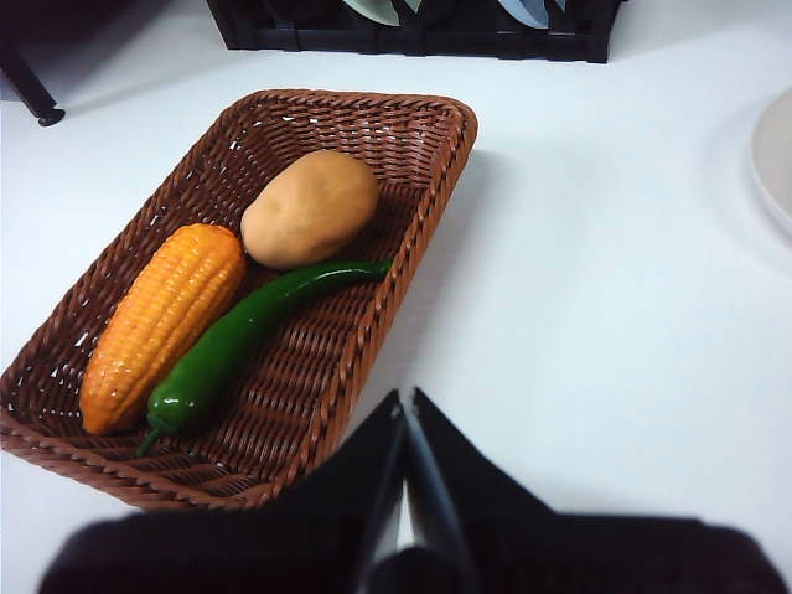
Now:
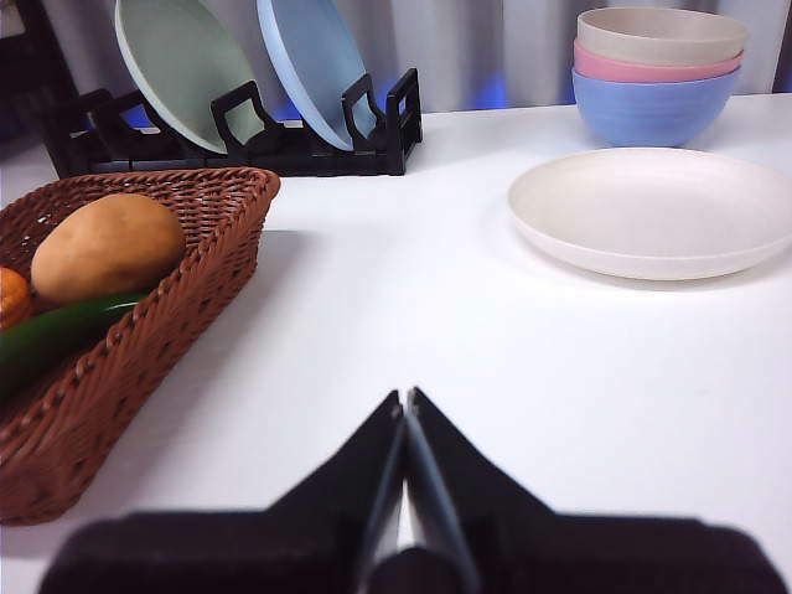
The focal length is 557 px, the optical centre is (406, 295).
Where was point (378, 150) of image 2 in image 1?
[578, 28]
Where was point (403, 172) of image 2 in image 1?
[606, 59]
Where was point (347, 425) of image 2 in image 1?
[552, 445]
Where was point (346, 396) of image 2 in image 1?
[549, 406]
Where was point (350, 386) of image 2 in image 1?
[552, 393]
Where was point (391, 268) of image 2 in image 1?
[592, 224]
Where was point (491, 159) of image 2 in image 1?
[722, 40]
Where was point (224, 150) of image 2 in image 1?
[397, 22]
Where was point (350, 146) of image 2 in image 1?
[542, 24]
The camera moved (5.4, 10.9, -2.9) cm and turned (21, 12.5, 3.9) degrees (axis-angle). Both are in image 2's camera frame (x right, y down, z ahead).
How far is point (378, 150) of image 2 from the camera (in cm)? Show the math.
Match in image 1: (578, 28)
Lens distortion: small
Corrected for the turn = (578, 28) rotated by (-21, -12.5, -3.9) degrees = (431, 250)
Shift in y = 250 - 150 = 100 px
Pixels from centre = 250 - 295 = -45 px
Depth = (focal length * move down - pixels from centre * move ahead) / shift = (557 * 10.9 - (-45) * (-2.9)) / 100 = (6071.3 - 130.5) / 100 = 5940.8 / 100 = 59.4 cm
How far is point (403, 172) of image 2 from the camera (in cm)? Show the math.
Match in image 1: (606, 59)
Lens distortion: small
Corrected for the turn = (606, 59) rotated by (-21, -12.5, -3.9) degrees = (458, 275)
Shift in y = 275 - 172 = 103 px
Pixels from centre = 275 - 295 = -20 px
Depth = (focal length * move down - pixels from centre * move ahead) / shift = (557 * 10.9 - (-20) * (-2.9)) / 103 = (6071.3 - 58) / 103 = 6013.3 / 103 = 58.4 cm
